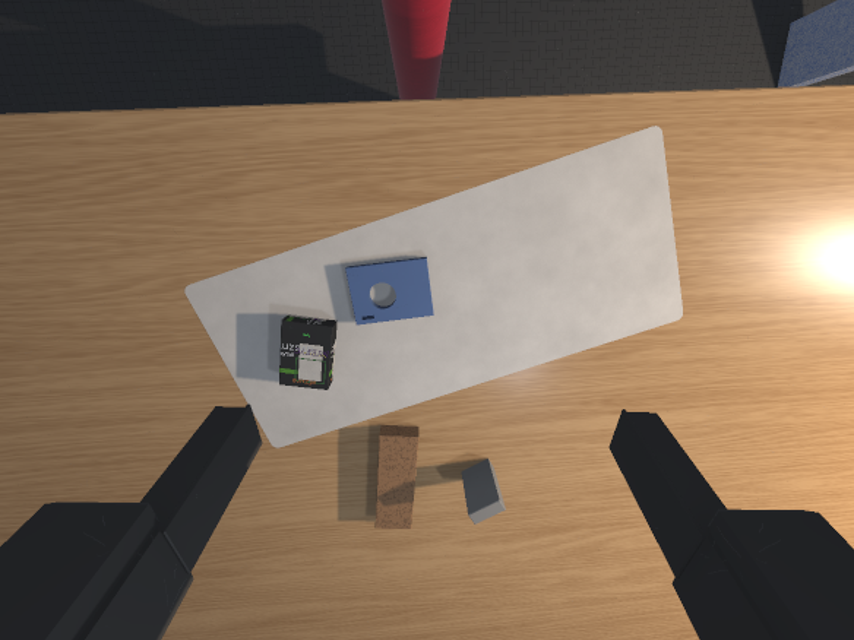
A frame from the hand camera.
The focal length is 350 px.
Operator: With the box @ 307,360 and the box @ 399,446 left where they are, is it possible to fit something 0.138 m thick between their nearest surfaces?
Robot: nope
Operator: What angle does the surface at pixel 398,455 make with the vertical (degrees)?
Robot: about 90 degrees
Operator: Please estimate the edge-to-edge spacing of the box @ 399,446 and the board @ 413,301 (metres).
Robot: about 0.141 m
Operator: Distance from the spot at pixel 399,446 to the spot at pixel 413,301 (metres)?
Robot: about 0.185 m
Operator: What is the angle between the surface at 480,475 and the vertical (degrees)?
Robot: about 0 degrees
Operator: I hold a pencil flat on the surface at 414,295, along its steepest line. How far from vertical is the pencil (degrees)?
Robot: about 90 degrees
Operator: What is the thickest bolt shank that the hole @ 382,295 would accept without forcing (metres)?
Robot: about 0.030 m
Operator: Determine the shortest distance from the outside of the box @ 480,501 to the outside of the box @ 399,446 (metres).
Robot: about 0.063 m
